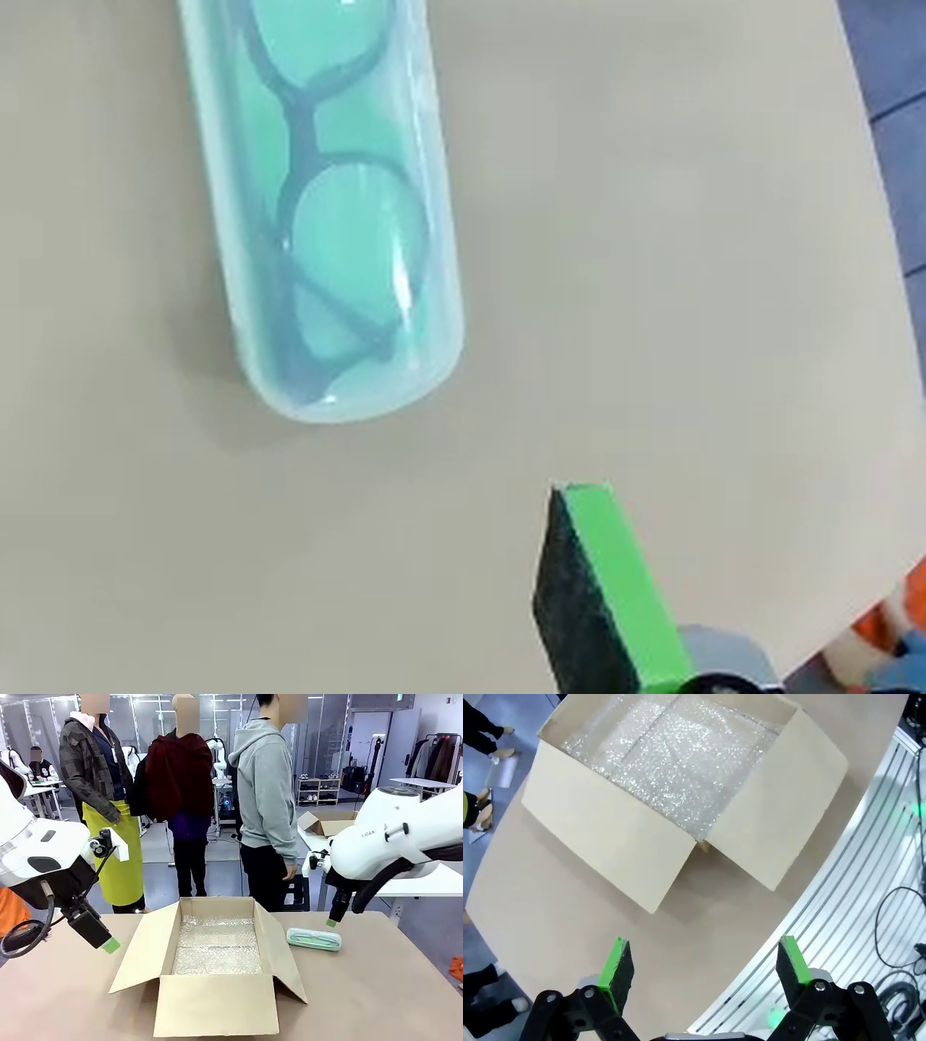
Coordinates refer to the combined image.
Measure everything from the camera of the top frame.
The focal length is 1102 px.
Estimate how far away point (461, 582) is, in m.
0.339
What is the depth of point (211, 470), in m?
0.306
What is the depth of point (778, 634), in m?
0.394
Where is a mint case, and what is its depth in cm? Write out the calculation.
Position in the image: (312, 108)
Edge pixels: (196, 120), (438, 87)
Span in the image = √((438 − 196)² + (120 − 87)²) = 244 px
True span ≈ 6.2 cm
Distance from the camera = focal length × true span / span in the image = 1102 × 6.2 / 244 = 28.0 cm
